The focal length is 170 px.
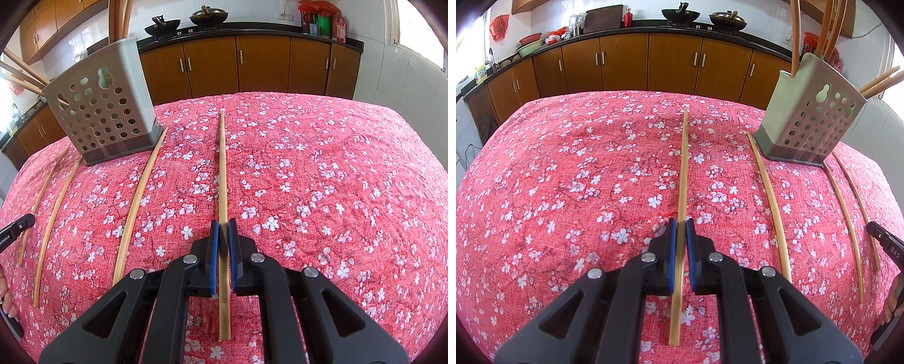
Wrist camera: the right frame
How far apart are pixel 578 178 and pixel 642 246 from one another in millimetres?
91

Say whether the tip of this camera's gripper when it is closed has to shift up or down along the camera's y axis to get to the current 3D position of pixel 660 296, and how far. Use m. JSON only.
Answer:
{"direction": "down", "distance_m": 0.041}

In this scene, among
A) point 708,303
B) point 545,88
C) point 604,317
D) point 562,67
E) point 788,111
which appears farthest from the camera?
point 545,88

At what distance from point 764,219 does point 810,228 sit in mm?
61

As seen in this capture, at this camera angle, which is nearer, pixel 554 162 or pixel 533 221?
pixel 533 221

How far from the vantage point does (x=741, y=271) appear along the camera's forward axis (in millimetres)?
73

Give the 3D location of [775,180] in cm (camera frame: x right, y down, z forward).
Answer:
(10.8, -0.3, 17.3)

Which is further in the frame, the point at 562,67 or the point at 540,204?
the point at 562,67

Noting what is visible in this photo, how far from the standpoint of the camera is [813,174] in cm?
19.3

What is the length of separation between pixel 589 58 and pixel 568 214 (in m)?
1.449

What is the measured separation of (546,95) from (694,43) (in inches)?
56.54

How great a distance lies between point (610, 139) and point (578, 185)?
0.071m

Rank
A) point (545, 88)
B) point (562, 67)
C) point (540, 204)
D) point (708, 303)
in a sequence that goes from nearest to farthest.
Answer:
point (708, 303) < point (540, 204) < point (562, 67) < point (545, 88)

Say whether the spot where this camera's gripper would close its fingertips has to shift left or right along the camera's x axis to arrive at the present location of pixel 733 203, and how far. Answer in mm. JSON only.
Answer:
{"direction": "right", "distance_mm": 49}

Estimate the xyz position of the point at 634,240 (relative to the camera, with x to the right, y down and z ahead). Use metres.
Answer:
(-0.033, 0.042, 0.118)

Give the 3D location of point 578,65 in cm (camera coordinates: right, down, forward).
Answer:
(-82.9, -96.3, 99.1)

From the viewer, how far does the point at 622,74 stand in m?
1.103

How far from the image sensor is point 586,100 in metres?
0.247

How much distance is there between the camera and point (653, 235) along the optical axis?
0.123 m

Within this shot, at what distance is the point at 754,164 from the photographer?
186 millimetres

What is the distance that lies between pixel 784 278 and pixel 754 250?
66mm

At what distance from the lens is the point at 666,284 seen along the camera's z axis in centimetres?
6.5

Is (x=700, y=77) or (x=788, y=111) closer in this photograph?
(x=788, y=111)

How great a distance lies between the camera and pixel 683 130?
0.676ft

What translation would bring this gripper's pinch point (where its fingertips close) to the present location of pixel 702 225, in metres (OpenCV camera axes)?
(0.019, -0.001, 0.002)

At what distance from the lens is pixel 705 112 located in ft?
0.811

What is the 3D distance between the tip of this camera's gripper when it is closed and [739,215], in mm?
54
